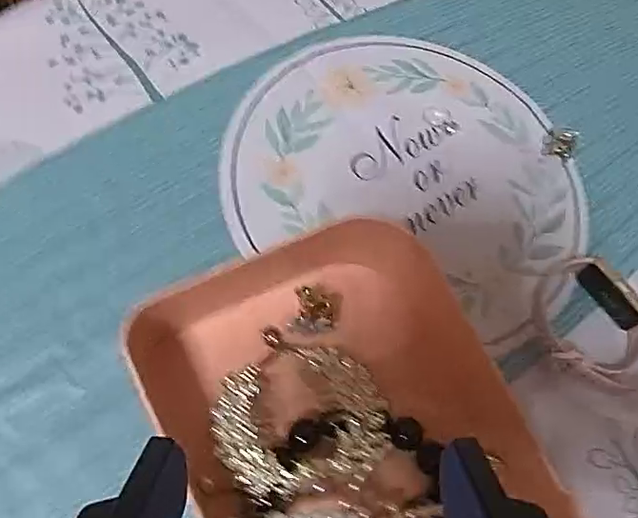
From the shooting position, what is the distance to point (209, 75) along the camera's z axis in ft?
1.096

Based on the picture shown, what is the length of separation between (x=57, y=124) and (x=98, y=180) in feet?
0.166

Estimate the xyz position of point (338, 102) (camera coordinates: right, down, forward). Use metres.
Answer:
(0.011, -0.092, 0.335)

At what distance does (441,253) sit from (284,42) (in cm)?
16.6

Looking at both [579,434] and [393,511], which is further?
[579,434]

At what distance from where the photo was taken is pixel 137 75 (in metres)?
0.330

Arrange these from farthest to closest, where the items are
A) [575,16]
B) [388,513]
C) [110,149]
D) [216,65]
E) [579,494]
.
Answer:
[575,16] > [216,65] > [110,149] > [579,494] > [388,513]

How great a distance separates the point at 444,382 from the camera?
0.264 meters

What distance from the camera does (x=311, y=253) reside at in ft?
0.859

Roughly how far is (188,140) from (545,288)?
211mm

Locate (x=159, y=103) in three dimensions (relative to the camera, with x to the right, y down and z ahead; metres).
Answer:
(-0.092, -0.091, 0.323)

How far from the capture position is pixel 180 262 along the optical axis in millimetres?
285

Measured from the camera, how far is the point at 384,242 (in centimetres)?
26.2

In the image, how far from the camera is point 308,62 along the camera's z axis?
34.6 cm

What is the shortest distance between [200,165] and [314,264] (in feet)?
0.290

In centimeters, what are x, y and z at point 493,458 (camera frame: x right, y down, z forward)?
(7.9, 8.9, 24.4)

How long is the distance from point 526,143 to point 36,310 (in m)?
0.292

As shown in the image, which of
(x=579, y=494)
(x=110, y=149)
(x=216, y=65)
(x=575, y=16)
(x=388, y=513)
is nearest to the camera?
(x=388, y=513)

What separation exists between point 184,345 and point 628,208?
274 millimetres

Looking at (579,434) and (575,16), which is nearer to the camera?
(579,434)

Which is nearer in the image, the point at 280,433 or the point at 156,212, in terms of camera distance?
the point at 280,433

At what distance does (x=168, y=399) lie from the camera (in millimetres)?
241

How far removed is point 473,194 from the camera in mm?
319
